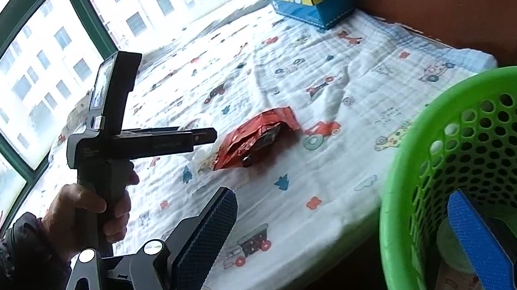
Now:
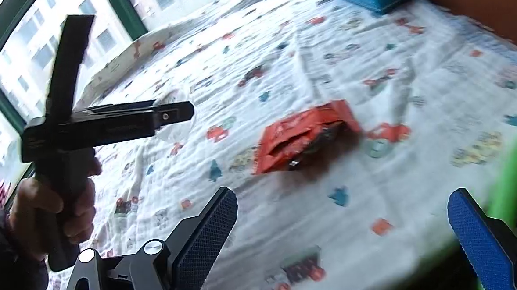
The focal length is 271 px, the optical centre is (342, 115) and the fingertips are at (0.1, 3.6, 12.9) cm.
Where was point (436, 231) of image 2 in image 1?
[359, 204]
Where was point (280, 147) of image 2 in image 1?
[234, 147]
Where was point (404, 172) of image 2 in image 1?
[334, 159]
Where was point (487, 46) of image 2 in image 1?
[416, 47]
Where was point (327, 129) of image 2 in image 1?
[270, 128]
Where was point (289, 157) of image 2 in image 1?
[241, 154]
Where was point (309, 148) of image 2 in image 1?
[256, 146]
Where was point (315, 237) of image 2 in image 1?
[264, 217]
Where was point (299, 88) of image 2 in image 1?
[253, 100]
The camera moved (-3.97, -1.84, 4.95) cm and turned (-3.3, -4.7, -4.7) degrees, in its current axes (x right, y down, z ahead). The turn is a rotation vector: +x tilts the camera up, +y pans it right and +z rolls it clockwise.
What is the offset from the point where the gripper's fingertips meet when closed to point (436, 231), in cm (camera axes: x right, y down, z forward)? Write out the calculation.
In image 1: (359, 204)
Lens distortion: too large to triangulate
Estimated depth ≈ 16.7 cm
Right of the camera ≈ 6.5 cm
Down from the camera ≈ 8.1 cm
From the fingertips = (right, down, depth) - fingertips = (6.5, 8.1, 16.7) - (0.1, 3.6, 12.9) = (6.4, 4.5, 3.8) cm
Would closing now pinch that exact spot? no
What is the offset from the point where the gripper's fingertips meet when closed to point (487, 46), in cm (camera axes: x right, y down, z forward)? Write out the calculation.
In image 1: (416, 47)
Lens distortion: too large to triangulate
Estimated depth ≈ 28.6 cm
Right of the camera ≈ 17.4 cm
Down from the camera ≈ -8.3 cm
From the fingertips = (right, down, depth) - fingertips = (17.4, -8.3, 28.6) - (0.1, 3.6, 12.9) = (17.3, -11.9, 15.7) cm
Would closing now pinch that exact spot? no
